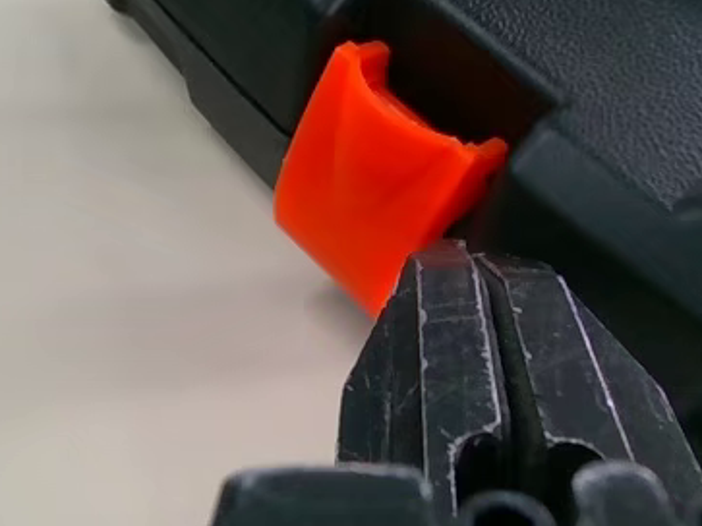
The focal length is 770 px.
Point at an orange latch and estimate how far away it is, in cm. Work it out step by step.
Location: (374, 184)
Edge pixels: (301, 116), (444, 233)
Size in pixels = √((444 − 301)² + (233 − 116)²) = 185 px
Physical size ≈ 2.7 cm
Distance from the camera = focal length × physical size ÷ size in pixels = 770 × 2.7 ÷ 185 = 11.2 cm
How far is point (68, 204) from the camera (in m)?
0.14
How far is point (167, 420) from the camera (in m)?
0.12
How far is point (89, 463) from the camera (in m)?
0.12
